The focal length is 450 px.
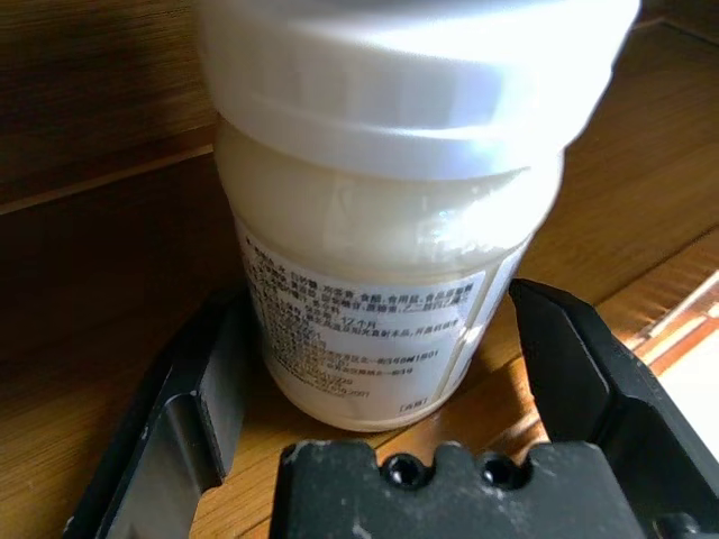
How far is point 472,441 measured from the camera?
0.107 metres

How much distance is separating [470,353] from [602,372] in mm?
28

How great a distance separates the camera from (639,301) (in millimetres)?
134

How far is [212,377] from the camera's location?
0.076 m

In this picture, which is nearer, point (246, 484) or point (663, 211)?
point (246, 484)

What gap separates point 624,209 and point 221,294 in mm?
145

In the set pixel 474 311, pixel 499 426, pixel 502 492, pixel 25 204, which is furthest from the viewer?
pixel 25 204

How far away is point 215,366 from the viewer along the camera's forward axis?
77 mm

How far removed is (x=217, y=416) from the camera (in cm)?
7.7

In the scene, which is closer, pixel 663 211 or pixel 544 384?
pixel 544 384

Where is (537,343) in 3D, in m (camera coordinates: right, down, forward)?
(0.039, 0.016, 0.096)

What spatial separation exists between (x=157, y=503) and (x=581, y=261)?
0.443 ft

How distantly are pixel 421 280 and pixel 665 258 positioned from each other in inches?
4.91

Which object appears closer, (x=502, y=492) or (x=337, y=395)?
(x=502, y=492)

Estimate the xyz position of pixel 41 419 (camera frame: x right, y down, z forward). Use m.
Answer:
(-0.077, 0.036, 0.104)

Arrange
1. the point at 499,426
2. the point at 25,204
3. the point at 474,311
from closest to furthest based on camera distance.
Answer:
1. the point at 474,311
2. the point at 499,426
3. the point at 25,204

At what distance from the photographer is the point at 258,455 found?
102 mm

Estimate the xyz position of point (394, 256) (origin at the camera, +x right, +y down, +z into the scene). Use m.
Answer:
(0.005, -0.002, 0.061)

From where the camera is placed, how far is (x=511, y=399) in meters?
0.115

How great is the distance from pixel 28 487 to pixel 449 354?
3.78 inches

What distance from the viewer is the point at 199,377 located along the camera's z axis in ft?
0.234

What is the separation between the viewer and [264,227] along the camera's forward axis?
62 mm
